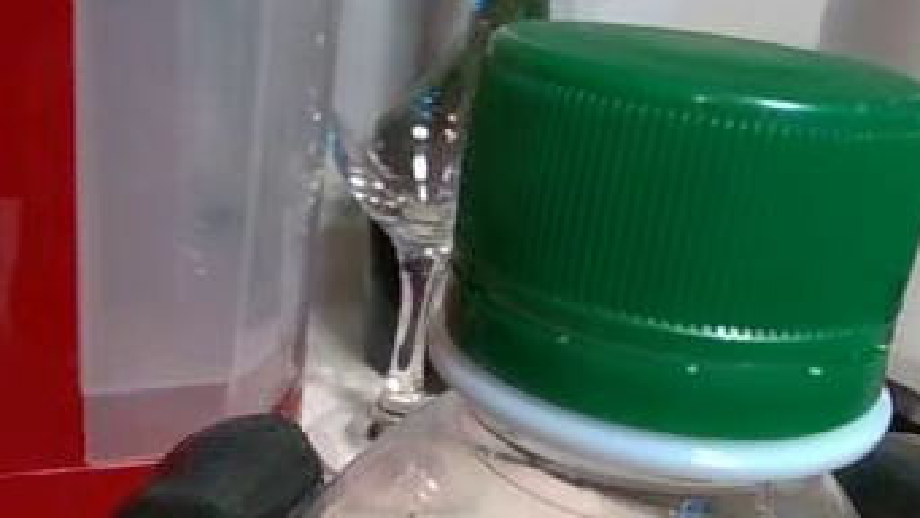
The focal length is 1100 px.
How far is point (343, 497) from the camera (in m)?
0.080
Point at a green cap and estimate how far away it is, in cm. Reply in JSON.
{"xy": [692, 225], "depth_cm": 5.9}
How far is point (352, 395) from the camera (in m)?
0.397
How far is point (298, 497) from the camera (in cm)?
8.5
